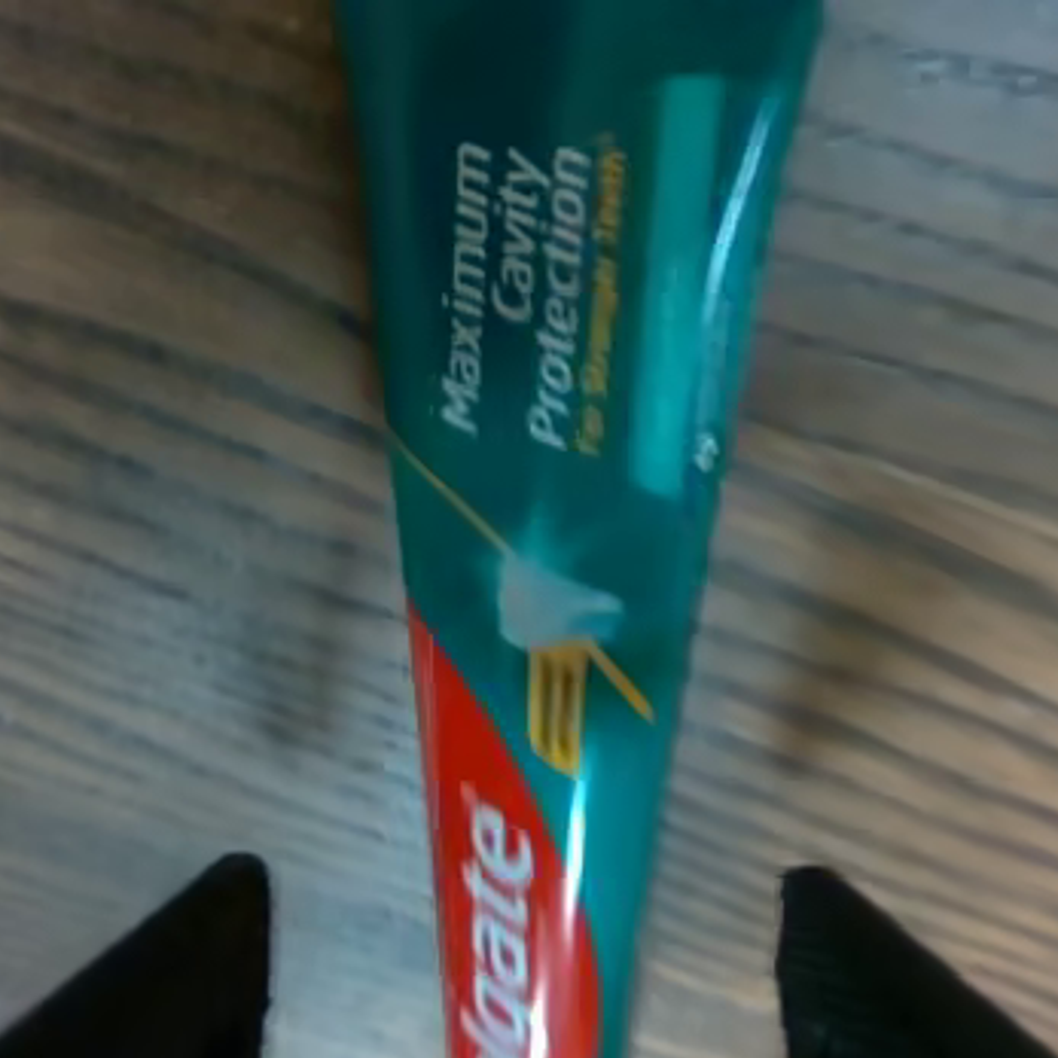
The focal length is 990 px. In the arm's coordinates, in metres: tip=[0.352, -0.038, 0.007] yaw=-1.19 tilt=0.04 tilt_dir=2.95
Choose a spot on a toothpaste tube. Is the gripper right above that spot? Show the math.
Toothpaste tube: at (574, 123)
Spot straight below the gripper: (525, 902)
Offset right in the image: about 0.003 m
Offset up in the image: about 0.069 m
Image right, in the arm's axes = (cos(yaw), sin(yaw)) = (cos(-1.19), sin(-1.19)) = (0.372, -0.928)
Image up, in the arm's axes = (-sin(yaw), cos(yaw)) = (0.928, 0.372)
Move = offset right * image right + offset up * image up = 0.003 * (0.372, -0.928) + 0.069 * (0.928, 0.372) = (0.065, 0.023) m
New position = tip + move = (0.352, -0.038) + (0.065, 0.023) = (0.417, -0.015) m
Distance to move = sqrt(0.065^2 + 0.023^2) = 0.069 m
Lined up (within 0.02 m)? 0.069 >= 0.02, so no
